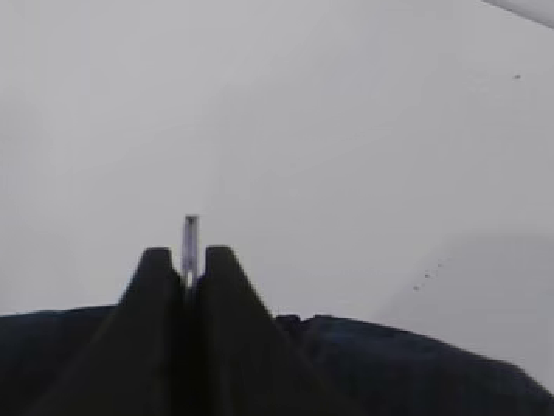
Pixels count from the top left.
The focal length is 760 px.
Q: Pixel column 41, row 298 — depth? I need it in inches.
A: Estimated at 14.9 in.
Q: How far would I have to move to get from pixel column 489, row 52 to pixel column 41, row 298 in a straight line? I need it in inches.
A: I'd say 10.7 in.
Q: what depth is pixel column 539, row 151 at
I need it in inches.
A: About 15.1 in from the camera.
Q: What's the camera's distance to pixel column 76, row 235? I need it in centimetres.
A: Roughly 39.9 cm from the viewpoint.
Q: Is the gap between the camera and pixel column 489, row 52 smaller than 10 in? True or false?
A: false
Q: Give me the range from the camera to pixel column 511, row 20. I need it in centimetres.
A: Somewhere near 43.7 cm.
